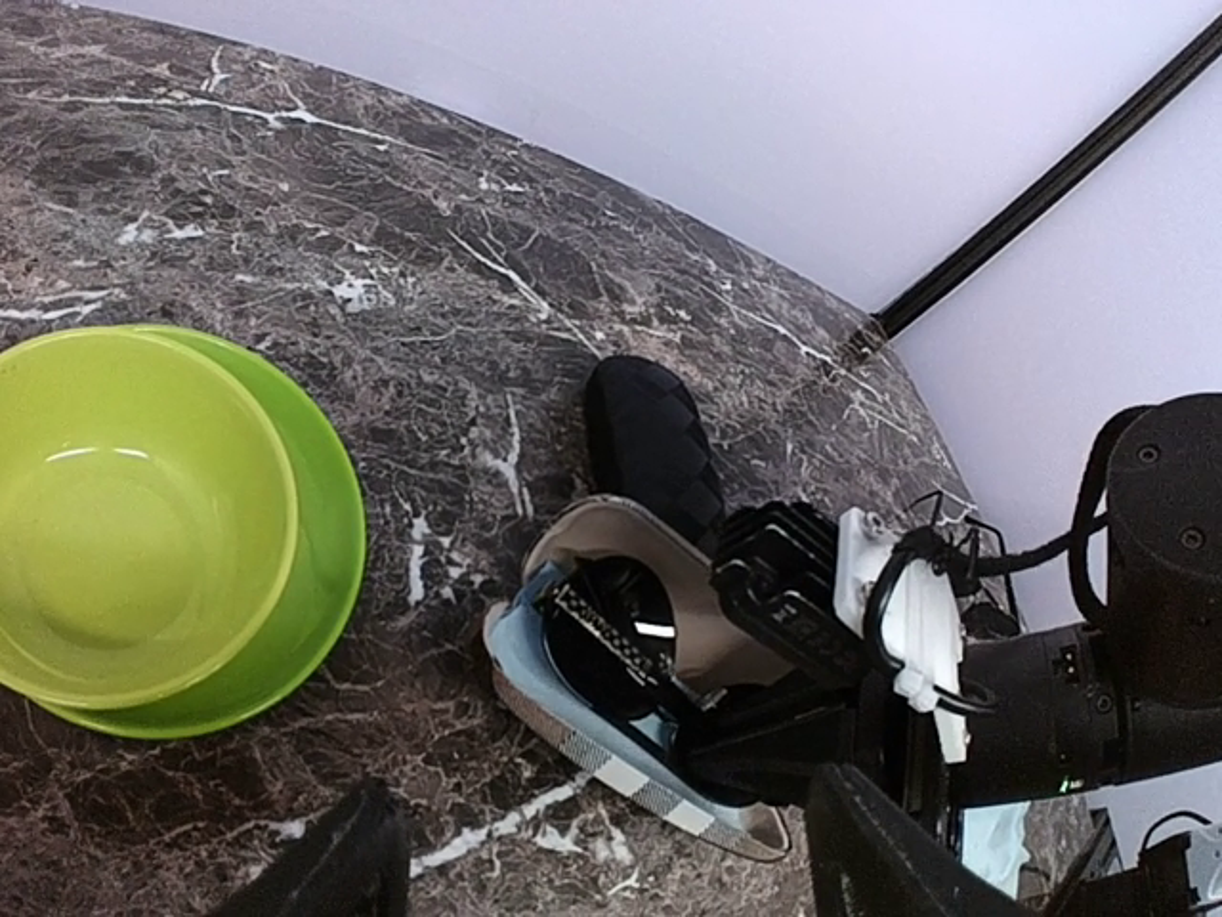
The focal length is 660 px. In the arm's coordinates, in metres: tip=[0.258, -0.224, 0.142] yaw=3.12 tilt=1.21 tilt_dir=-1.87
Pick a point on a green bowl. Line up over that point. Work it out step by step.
Green bowl: at (149, 491)
Going straight down, the gripper lands at: (366, 853)
Error right in the picture ≈ -0.099 m
Error up in the picture ≈ 0.091 m
Picture right, in the arm's axes = (cos(yaw), sin(yaw)) = (cos(3.12), sin(3.12)) = (-1.000, 0.022)
Picture up, in the arm's axes = (-sin(yaw), cos(yaw)) = (-0.022, -1.000)
Move = error right · picture right + error up · picture up = -0.099 · (-1.000, 0.022) + 0.091 · (-0.022, -1.000) = (0.097, -0.093) m
Target = tip + move = (0.258, -0.224) + (0.097, -0.093) = (0.355, -0.317) m
Distance to move = √(0.097² + (-0.093)²) = 0.134 m
Lined up already (within 0.02 m)? 0.134 ≥ 0.02, so no
